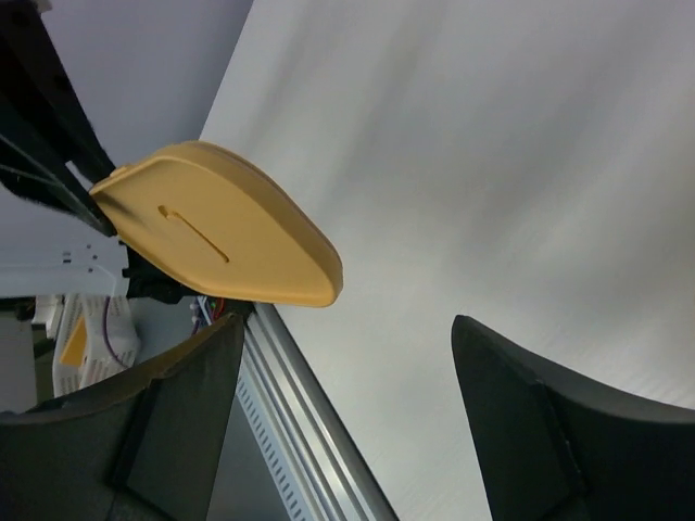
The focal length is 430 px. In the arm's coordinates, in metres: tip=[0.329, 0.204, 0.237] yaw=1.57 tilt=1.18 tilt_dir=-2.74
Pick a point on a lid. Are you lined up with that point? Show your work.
Lid: at (223, 233)
Where the gripper would land if it went straight down: (564, 323)
Error right in the picture ≈ -0.078 m
Error up in the picture ≈ 0.043 m
Picture right, in the arm's axes = (cos(yaw), sin(yaw)) = (cos(1.57), sin(1.57)) = (0.001, 1.000)
Picture up, in the arm's axes = (-sin(yaw), cos(yaw)) = (-1.000, 0.001)
Move = error right * picture right + error up * picture up = -0.078 * (0.001, 1.000) + 0.043 * (-1.000, 0.001) = (-0.043, -0.078) m
New position = tip + move = (0.329, 0.204) + (-0.043, -0.078) = (0.286, 0.126) m
Length of the move = sqrt((-0.043)^2 + (-0.078)^2) = 0.089 m
Lined up (within 0.02 m)? 0.089 >= 0.02, so no
